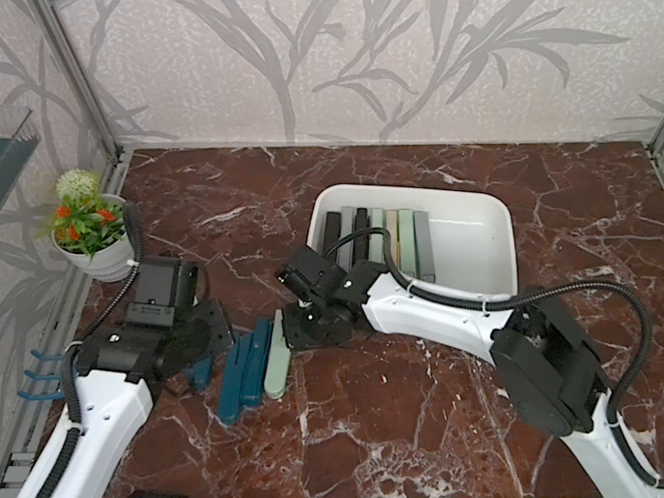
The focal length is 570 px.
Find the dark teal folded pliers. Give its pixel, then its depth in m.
(241, 355), 0.912 m
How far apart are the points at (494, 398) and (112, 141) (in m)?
0.933
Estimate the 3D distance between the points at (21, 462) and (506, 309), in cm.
76.5
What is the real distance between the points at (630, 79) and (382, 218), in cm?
57.6
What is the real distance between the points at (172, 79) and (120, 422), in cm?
78.8
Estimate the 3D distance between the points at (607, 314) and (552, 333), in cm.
44.6
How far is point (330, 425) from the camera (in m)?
0.864
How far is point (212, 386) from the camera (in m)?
0.902
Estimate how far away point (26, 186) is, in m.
0.976
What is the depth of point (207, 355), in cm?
72.0
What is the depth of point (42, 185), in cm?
101.9
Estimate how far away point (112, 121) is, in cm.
119.9
